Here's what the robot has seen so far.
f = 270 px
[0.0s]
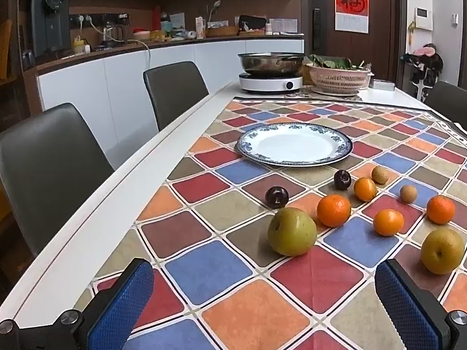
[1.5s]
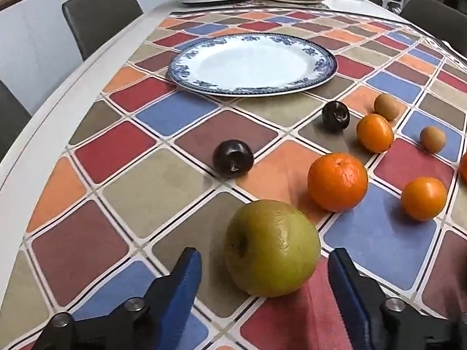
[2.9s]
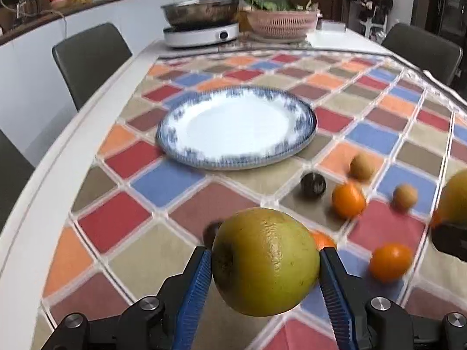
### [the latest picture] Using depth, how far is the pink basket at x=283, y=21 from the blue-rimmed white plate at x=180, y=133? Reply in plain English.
roughly 53.1 centimetres

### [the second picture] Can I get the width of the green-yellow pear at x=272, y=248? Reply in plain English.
Maybe 4.5 centimetres.

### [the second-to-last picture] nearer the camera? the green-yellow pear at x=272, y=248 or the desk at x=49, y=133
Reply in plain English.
The closer one is the green-yellow pear.

